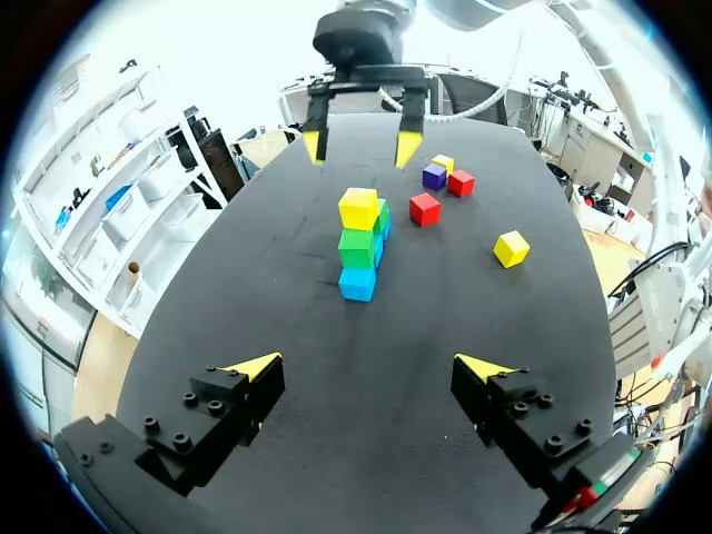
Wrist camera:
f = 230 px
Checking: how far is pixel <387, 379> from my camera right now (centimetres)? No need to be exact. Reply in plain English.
Pixel <387, 379> appears at a camera distance of 20 centimetres.
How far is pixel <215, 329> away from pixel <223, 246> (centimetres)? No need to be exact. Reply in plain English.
distance from pixel <215, 329> to pixel <223, 246> is roughly 16 centimetres
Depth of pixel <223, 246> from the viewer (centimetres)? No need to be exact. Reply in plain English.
The distance from the camera to pixel <223, 246> is 34 centimetres.
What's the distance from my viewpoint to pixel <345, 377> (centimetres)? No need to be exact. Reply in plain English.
Seen from the camera, pixel <345, 377> lies at a depth of 20 centimetres.
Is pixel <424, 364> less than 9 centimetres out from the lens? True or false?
false
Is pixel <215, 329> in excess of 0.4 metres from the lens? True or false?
false
